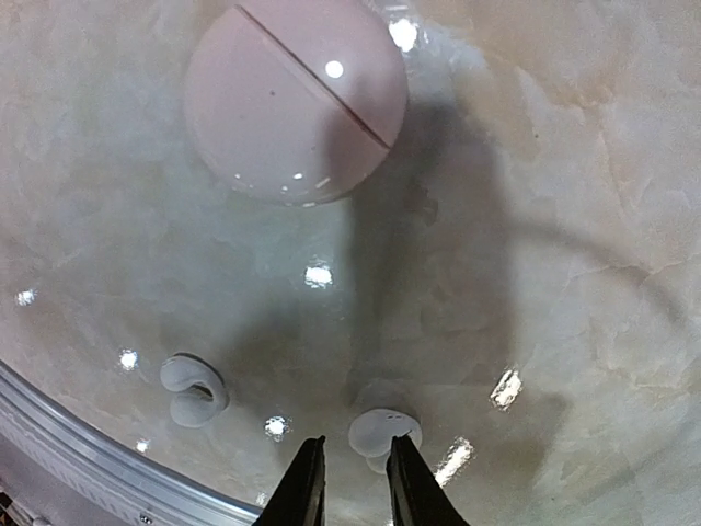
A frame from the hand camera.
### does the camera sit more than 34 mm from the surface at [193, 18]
Yes

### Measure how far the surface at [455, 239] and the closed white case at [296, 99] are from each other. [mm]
Approximately 52 mm

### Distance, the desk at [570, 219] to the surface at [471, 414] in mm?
Approximately 71 mm

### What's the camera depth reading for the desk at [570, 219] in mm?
Approximately 86 mm

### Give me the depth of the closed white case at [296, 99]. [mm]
Approximately 66 mm

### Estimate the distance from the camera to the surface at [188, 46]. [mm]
Approximately 83 mm

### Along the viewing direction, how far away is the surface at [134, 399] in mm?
Approximately 142 mm

